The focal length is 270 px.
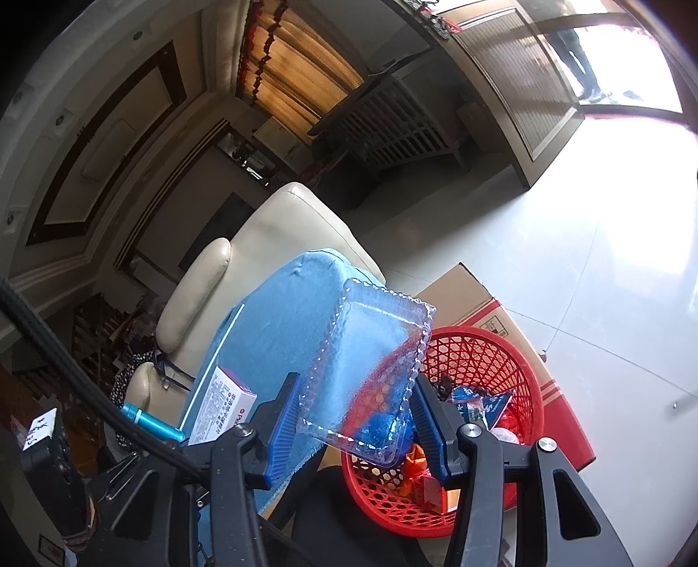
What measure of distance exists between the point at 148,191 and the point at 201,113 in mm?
1656

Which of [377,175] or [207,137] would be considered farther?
[207,137]

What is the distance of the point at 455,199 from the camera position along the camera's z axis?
1480 mm

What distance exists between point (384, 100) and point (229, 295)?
5.254 ft

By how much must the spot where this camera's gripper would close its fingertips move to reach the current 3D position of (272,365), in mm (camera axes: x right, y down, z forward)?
(-155, 72, 353)

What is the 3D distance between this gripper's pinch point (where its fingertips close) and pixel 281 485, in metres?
0.247

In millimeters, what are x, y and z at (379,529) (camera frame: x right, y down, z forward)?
(32, 277, 249)

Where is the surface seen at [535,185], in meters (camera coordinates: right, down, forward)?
(0.937, -0.631, 1.040)

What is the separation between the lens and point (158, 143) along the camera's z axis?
2798 millimetres

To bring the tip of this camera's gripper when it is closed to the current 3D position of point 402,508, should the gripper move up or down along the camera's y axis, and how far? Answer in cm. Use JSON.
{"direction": "down", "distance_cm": 19.1}

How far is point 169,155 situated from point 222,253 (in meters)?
4.398

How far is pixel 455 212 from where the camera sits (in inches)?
55.49

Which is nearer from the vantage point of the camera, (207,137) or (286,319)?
(286,319)

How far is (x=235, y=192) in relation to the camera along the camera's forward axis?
4.134 metres

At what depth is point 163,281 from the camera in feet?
13.017

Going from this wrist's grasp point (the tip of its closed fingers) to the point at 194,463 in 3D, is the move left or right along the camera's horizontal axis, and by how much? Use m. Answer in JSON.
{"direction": "left", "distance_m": 0.050}

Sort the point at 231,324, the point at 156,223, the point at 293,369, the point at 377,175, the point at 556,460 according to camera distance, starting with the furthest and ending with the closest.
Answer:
the point at 156,223
the point at 377,175
the point at 231,324
the point at 293,369
the point at 556,460

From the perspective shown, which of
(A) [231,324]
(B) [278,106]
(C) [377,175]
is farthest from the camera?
(B) [278,106]

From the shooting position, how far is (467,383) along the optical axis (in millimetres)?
355

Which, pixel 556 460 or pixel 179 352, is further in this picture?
pixel 179 352

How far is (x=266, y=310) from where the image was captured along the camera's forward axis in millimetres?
700

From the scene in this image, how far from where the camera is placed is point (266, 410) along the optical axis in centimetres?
8.9

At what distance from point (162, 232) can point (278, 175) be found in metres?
2.373

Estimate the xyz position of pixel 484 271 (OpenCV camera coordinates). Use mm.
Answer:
(555, -152, 1040)

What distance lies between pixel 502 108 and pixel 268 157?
432.7 centimetres

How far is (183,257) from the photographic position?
4041 mm

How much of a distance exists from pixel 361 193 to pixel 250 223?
1.913 meters
